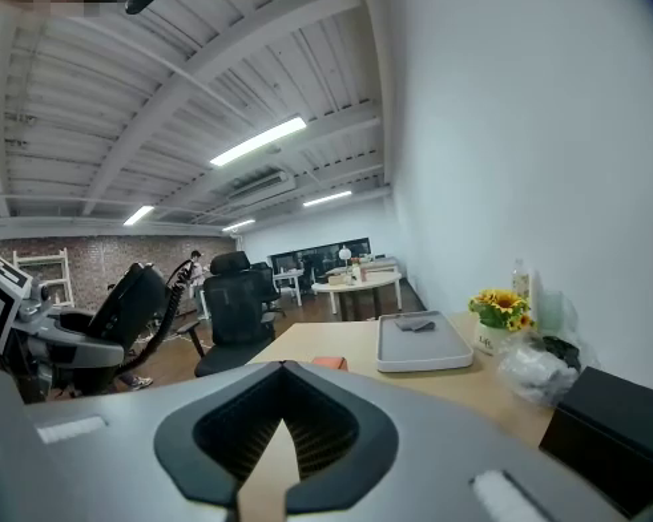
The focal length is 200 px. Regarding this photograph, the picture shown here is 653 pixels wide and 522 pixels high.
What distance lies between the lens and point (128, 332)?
152 mm

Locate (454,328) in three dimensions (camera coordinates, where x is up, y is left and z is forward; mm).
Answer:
(-224, -440, 630)

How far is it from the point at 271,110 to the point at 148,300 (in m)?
2.862

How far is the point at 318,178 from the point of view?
443.4cm

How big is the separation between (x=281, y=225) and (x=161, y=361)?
411.9 centimetres

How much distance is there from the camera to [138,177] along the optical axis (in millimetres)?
2455

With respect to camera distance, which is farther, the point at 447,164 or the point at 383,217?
the point at 383,217

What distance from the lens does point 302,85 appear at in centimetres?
188.1

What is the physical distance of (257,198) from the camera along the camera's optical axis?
13.915 ft

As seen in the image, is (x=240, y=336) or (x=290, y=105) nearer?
(x=240, y=336)

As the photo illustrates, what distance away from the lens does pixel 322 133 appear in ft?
8.500

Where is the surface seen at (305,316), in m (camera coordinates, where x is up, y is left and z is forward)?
(-0.998, 0.363, 3.494)

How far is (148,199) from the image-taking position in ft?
11.037

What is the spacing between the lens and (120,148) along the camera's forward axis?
4.689 feet

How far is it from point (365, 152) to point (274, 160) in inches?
81.19

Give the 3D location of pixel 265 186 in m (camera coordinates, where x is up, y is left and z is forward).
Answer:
(1.523, 1.200, 3.792)

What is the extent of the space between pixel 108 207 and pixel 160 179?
170.7 centimetres

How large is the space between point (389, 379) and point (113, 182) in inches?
179.43

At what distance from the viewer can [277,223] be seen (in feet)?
17.048

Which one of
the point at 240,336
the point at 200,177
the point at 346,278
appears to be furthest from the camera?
the point at 200,177

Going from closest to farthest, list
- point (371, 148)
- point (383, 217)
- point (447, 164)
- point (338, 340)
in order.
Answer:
1. point (338, 340)
2. point (447, 164)
3. point (371, 148)
4. point (383, 217)

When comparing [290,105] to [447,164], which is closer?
[447,164]

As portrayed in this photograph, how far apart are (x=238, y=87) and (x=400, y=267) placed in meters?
4.974
